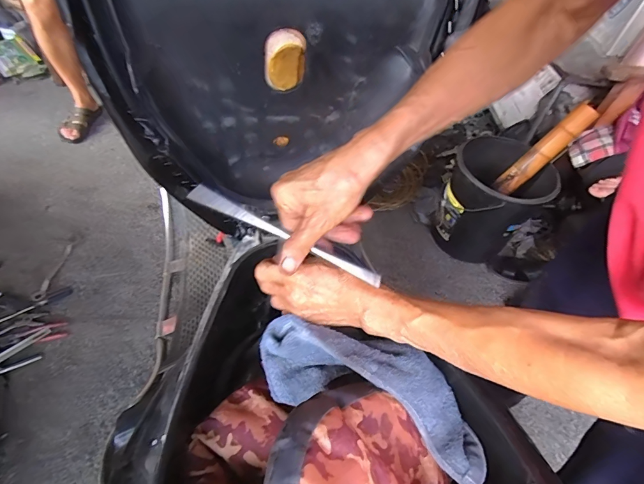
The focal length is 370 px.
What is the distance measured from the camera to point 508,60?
1.022 feet

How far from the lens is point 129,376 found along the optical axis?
3.272 feet

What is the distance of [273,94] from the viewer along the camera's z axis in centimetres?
40.6

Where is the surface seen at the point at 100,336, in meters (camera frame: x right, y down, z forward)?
(-0.631, 0.269, 1.061)

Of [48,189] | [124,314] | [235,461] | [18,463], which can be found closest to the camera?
[235,461]

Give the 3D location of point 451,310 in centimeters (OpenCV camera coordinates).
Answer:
(10.8, 5.7, 31.3)

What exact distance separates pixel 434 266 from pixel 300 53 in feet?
3.54

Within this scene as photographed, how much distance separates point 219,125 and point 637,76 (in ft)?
4.71

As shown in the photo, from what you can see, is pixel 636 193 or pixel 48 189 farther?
pixel 48 189

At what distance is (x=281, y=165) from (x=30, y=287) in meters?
1.08

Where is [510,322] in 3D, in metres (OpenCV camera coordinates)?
(0.140, 0.060, 0.279)

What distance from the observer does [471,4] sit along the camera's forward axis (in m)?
0.35

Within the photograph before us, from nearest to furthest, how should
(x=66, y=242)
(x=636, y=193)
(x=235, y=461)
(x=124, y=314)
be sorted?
1. (x=636, y=193)
2. (x=235, y=461)
3. (x=124, y=314)
4. (x=66, y=242)

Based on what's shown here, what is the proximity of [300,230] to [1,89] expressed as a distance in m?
2.29

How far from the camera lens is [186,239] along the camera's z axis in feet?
3.06

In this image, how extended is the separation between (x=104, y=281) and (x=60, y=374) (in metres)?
0.29

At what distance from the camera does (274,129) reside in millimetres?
454

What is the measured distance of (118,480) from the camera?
1.120 feet

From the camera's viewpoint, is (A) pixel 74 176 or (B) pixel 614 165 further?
(A) pixel 74 176

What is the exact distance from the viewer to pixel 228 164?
0.47m

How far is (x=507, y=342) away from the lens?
26.9 cm

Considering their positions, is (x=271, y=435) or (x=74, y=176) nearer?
(x=271, y=435)

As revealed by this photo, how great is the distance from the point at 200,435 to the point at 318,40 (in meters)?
0.41
